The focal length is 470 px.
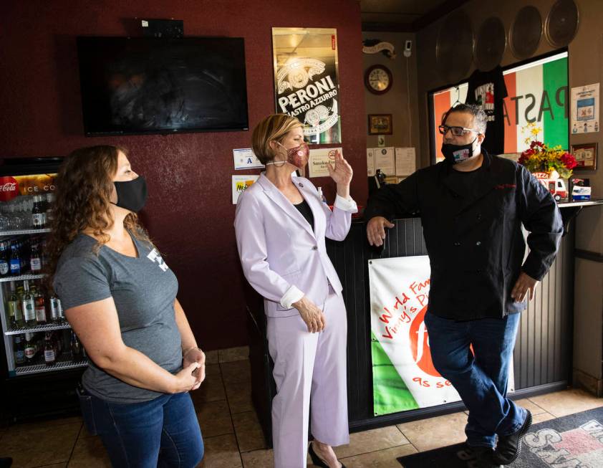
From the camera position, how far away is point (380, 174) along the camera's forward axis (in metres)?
5.27

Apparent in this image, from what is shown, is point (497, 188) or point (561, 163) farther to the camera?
point (561, 163)

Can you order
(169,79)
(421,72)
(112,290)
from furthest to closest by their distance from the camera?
(421,72) > (169,79) > (112,290)

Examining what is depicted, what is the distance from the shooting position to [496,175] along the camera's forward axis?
2.14 metres

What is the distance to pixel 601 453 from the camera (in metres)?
2.40

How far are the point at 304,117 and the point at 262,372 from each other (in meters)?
2.06

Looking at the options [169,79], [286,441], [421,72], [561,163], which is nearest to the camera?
[286,441]

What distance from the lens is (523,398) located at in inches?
118

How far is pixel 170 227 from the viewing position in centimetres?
371

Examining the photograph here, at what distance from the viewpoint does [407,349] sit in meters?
2.73

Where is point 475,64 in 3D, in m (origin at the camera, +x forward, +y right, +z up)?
(4.82, 1.78, 1.73)

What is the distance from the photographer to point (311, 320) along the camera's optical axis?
6.50 feet

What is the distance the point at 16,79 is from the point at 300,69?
2052 millimetres

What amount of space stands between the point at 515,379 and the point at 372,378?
3.21ft

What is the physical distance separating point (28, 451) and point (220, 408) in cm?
113

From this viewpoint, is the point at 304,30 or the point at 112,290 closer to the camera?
the point at 112,290

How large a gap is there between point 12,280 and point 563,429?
3474 millimetres

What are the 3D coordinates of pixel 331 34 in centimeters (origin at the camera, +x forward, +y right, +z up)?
(381, 24, 160)

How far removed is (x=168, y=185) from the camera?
3.66 meters

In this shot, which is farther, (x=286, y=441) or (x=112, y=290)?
(x=286, y=441)

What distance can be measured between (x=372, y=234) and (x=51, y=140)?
2.52 meters

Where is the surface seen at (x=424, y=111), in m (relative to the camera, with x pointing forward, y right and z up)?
(5.85, 1.52, 1.51)

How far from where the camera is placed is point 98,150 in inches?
58.3
